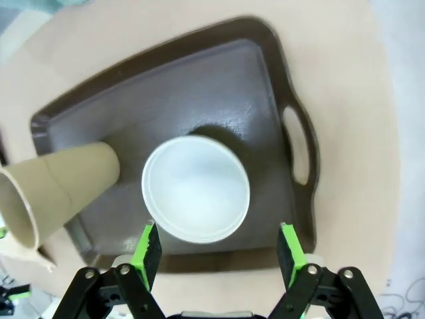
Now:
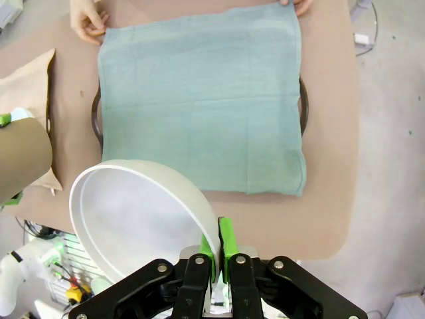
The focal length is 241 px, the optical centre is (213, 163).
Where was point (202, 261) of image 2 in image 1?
on the gripper
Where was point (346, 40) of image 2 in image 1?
[360, 9]
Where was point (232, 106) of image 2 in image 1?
[200, 164]
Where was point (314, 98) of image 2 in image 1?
[327, 121]
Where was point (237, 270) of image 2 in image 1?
on the gripper
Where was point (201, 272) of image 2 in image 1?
on the gripper
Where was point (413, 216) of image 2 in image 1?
out of view
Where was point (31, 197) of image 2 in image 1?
[35, 270]
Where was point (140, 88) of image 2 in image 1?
hidden
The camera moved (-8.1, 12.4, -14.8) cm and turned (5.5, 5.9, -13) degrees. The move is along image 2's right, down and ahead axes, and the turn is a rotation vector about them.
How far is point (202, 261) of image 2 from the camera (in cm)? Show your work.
In image 1: it moves with the camera, so can't triangulate
Estimated depth: about 10.5 cm
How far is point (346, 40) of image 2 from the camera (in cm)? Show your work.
In image 1: (360, 9)
Lens distortion: too large to triangulate
Estimated depth: about 37.3 cm
